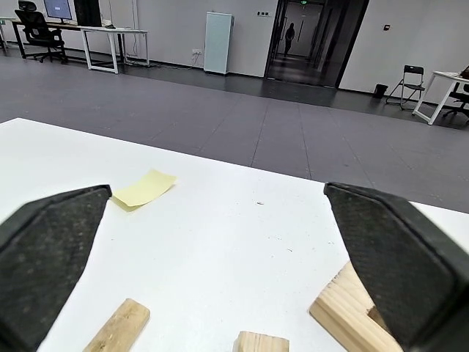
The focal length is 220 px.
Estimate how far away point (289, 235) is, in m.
0.279
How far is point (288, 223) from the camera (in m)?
0.298
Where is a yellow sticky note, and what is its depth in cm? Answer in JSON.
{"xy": [144, 188], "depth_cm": 32.3}
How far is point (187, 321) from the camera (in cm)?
18.4
